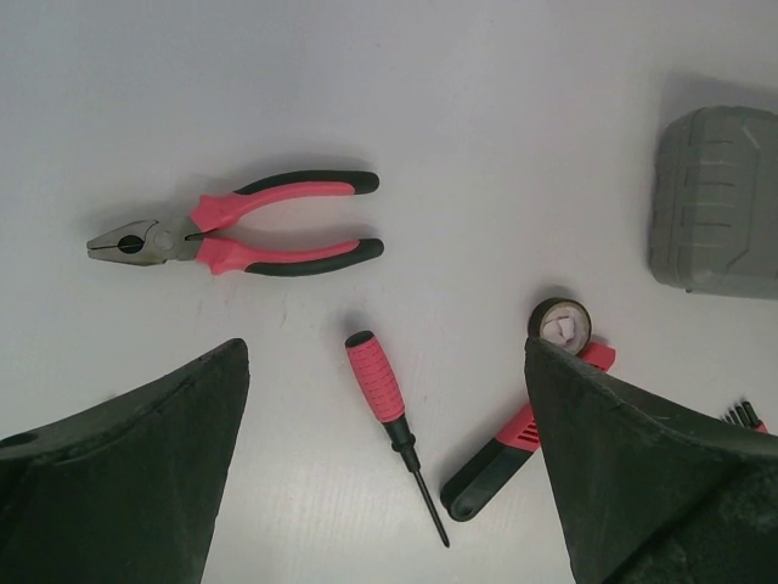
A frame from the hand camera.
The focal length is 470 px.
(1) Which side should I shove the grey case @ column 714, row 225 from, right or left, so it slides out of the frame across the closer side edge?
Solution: Left.
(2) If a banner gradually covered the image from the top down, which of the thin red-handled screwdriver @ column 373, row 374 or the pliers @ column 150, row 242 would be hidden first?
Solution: The pliers.
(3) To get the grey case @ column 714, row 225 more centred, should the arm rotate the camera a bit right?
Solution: Yes.
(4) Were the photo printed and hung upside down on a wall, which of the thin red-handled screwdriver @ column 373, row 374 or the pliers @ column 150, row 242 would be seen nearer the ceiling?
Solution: The thin red-handled screwdriver.
